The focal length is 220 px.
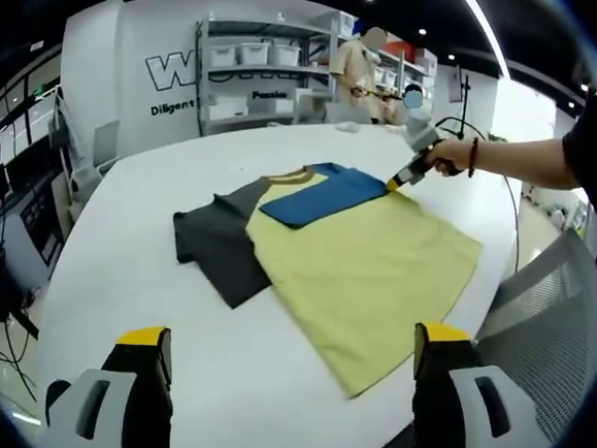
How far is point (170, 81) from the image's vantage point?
5.858ft

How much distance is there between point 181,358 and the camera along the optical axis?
160 mm

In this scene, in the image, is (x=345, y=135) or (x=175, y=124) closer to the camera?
(x=345, y=135)

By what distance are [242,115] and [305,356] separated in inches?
95.31

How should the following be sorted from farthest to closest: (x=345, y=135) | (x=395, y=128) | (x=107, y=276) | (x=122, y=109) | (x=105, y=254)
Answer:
(x=122, y=109) → (x=395, y=128) → (x=345, y=135) → (x=105, y=254) → (x=107, y=276)

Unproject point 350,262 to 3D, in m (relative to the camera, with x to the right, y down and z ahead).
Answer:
(0.068, 0.051, 0.280)

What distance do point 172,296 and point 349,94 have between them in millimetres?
1725

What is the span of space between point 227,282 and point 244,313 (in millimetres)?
49

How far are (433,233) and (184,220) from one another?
44.4 cm

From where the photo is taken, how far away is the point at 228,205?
37.3 centimetres

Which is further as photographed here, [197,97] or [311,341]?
[197,97]

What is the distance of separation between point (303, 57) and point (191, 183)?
306.3cm

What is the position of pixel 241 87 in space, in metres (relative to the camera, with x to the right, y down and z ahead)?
(-0.702, -1.735, 2.313)

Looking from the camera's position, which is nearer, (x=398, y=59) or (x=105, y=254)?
(x=105, y=254)

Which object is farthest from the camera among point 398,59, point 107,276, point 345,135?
point 398,59

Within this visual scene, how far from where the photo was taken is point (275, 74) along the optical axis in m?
2.467

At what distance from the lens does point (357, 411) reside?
5.11 inches

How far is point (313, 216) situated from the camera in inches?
14.25

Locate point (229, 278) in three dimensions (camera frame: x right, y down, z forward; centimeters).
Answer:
(-8.3, 6.5, 25.0)

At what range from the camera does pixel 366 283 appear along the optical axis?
25.2 centimetres

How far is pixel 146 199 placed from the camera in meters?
0.416

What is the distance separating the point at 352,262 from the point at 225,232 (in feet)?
0.619

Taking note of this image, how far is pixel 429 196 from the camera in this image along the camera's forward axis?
476mm
